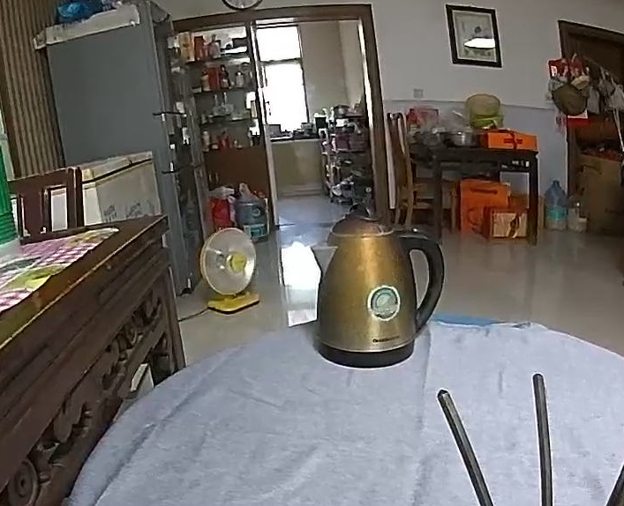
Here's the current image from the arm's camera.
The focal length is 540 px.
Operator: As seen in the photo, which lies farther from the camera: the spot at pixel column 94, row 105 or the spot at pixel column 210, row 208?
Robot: The spot at pixel column 210, row 208.
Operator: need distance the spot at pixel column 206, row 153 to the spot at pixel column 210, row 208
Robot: 2.2 feet.
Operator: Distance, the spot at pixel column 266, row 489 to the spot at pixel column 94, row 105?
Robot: 10.4 feet.
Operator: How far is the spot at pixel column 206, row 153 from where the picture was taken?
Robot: 16.2 feet.
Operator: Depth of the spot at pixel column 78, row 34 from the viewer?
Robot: 10.0 feet.
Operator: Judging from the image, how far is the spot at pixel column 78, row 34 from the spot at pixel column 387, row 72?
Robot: 9.6 feet.
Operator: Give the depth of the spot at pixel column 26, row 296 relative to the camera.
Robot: 2.0 feet.
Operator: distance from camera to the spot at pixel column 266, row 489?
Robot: 1.8 feet.
